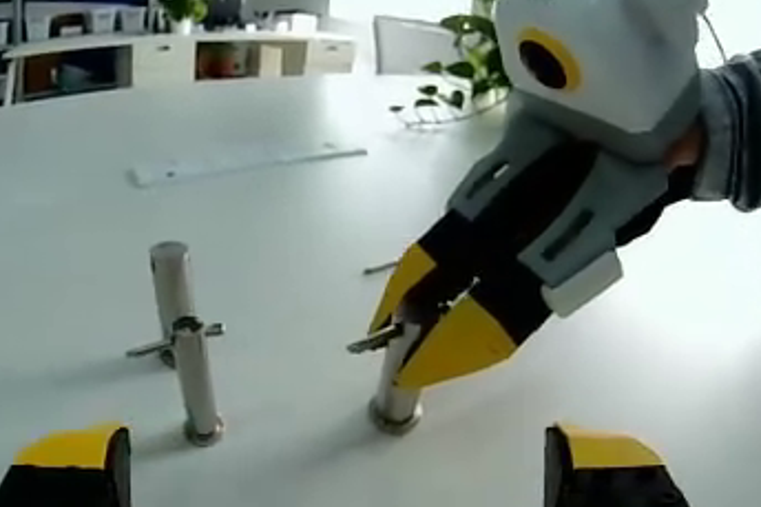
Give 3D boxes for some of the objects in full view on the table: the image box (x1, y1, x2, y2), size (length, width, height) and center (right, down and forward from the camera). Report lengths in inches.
- metal cylinder: [173, 314, 223, 445]; [0.5, 0.4, 2.5]; [-2.9, 2.2, 6.9] in

